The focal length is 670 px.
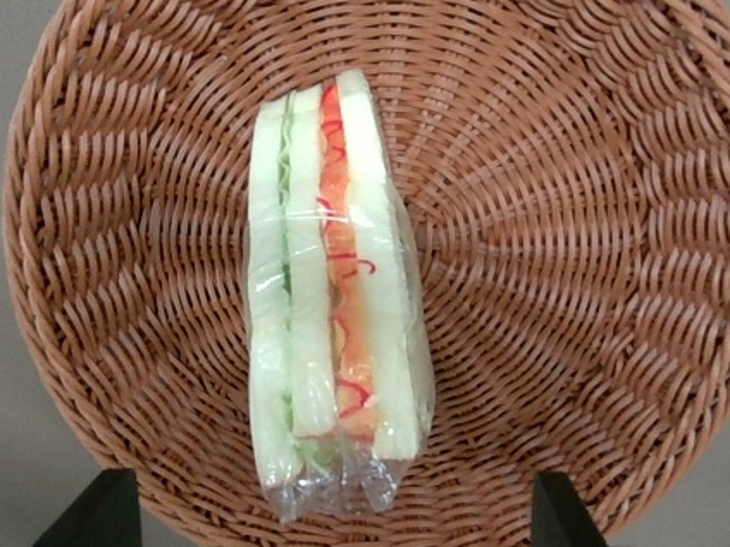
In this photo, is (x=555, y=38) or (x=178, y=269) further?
(x=178, y=269)

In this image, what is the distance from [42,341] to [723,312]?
0.26m

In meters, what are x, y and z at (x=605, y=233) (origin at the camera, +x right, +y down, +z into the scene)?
(0.103, -0.017, 0.281)

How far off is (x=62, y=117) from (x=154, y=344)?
0.11m

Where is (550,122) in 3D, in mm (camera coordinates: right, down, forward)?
(76, -62, 271)

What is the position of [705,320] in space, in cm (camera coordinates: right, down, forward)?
(13.2, 1.8, 25.4)

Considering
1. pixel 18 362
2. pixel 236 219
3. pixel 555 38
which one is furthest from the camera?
pixel 18 362

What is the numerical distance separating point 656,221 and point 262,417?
0.597 ft

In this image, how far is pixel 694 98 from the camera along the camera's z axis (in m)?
0.24

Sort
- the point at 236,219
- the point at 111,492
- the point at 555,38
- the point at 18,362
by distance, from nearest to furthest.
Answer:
the point at 111,492, the point at 555,38, the point at 236,219, the point at 18,362

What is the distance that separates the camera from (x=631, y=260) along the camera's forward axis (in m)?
0.28

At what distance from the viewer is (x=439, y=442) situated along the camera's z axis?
313 millimetres

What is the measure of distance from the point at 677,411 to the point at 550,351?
0.06 m

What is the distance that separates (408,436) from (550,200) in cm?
13.4

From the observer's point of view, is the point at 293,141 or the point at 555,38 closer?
the point at 293,141

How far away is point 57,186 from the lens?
264 millimetres

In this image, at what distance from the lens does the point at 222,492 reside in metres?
0.29

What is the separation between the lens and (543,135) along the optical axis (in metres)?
0.27

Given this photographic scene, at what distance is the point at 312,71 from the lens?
0.897 feet

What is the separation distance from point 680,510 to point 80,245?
306 mm

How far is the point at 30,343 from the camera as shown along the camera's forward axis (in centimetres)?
26.9

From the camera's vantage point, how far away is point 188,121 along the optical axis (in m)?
0.28

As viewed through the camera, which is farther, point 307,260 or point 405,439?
point 307,260
